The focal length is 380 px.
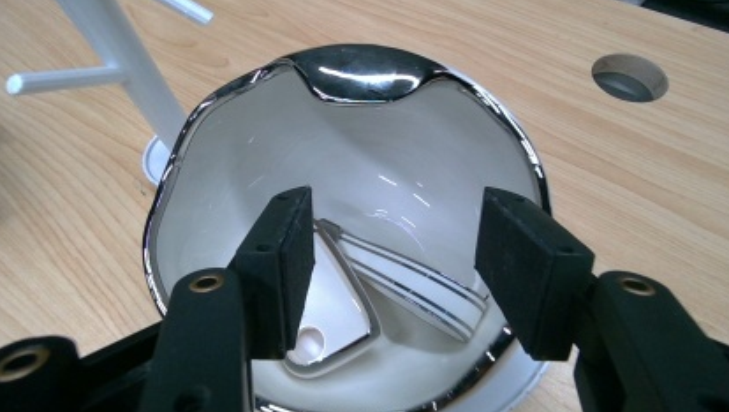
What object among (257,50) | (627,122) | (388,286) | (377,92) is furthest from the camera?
(257,50)

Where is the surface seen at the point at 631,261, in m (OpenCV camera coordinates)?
(0.142, 0.030, 0.202)

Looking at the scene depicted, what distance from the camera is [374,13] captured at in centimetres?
31.7

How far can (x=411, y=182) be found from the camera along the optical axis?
16.9cm

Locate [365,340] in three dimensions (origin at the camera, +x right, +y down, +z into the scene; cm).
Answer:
(0.0, 5.1, 14.6)

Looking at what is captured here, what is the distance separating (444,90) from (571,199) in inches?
5.61

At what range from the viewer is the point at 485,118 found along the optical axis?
0.404 ft

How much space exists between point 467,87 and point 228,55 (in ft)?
0.802

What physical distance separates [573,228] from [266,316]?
0.634ft

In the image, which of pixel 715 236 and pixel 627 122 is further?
pixel 627 122

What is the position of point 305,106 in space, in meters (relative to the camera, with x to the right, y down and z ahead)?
(-0.024, -0.040, 0.153)

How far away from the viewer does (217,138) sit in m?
0.142

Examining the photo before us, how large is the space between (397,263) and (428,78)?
7.8 cm

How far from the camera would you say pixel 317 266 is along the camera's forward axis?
16.6 cm

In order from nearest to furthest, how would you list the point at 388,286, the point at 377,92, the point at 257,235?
the point at 257,235, the point at 377,92, the point at 388,286

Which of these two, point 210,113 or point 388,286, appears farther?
point 388,286

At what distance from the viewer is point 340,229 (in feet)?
0.583

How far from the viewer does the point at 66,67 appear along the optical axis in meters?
0.306

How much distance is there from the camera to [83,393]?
0.196 feet

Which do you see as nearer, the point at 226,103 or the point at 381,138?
the point at 226,103

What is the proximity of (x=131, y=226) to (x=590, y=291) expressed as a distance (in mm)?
243

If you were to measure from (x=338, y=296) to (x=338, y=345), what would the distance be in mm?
20

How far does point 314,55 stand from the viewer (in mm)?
119
